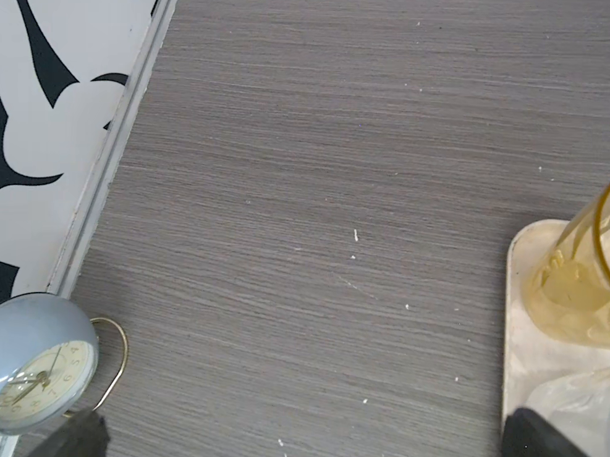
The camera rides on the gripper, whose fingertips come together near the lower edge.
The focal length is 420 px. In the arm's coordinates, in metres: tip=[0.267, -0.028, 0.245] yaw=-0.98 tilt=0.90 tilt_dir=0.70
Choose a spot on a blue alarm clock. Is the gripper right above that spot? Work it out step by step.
Blue alarm clock: pixel (26, 372)
Going straight down, the gripper lands at: (340, 411)
Gap right in the image ≈ -0.198 m
Gap up in the image ≈ 0.024 m
Image right, in the arm's axes = (cos(yaw), sin(yaw)) = (cos(-0.98), sin(-0.98)) = (0.557, -0.830)
Image up, in the arm's axes = (-sin(yaw), cos(yaw)) = (0.830, 0.557)
Move = gap right · image right + gap up · image up = -0.198 · (0.557, -0.830) + 0.024 · (0.830, 0.557) = (-0.090, 0.178) m
Goal = tip + move = (0.267, -0.028) + (-0.090, 0.178) = (0.177, 0.150) m
Distance to move = √((-0.090)² + 0.178²) = 0.199 m
Lined up (within 0.02 m)? 0.199 ≥ 0.02, so no
